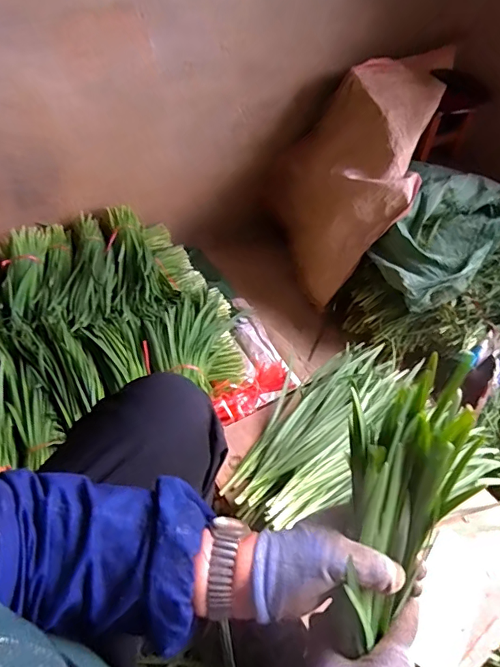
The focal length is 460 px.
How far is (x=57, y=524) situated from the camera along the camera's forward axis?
36.7 centimetres

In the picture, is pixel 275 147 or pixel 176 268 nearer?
pixel 176 268

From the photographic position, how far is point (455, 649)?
0.564m

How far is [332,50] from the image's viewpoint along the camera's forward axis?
4.213 ft

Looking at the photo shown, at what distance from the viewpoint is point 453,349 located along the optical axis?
3.753 ft

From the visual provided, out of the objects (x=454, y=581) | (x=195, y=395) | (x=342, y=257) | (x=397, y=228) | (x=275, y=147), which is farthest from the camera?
(x=275, y=147)

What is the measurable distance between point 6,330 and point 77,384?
0.237m

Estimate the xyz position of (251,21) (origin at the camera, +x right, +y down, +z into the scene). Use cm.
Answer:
(0.6, -86.6, 121.6)

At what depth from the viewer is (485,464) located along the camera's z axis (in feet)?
2.413

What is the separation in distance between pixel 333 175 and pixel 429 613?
1026 millimetres

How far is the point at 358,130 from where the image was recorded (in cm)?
119.4

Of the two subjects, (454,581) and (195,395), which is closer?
(195,395)

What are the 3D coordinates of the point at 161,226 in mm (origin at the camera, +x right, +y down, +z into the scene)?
(-262, -323, 1362)

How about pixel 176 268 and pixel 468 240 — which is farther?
pixel 176 268

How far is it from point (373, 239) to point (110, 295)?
26.17 inches

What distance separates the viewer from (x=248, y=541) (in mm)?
380

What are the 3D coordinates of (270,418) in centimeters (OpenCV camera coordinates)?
(3.6, 14.4, 78.4)

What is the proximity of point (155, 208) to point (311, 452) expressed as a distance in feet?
3.624

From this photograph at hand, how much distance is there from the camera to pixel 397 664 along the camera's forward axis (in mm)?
364

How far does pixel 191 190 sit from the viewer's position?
1.507m

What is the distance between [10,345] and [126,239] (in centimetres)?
39.0

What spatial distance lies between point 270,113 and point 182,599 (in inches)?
53.35

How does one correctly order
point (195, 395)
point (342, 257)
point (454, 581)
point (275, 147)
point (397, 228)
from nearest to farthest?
point (195, 395) → point (454, 581) → point (397, 228) → point (342, 257) → point (275, 147)
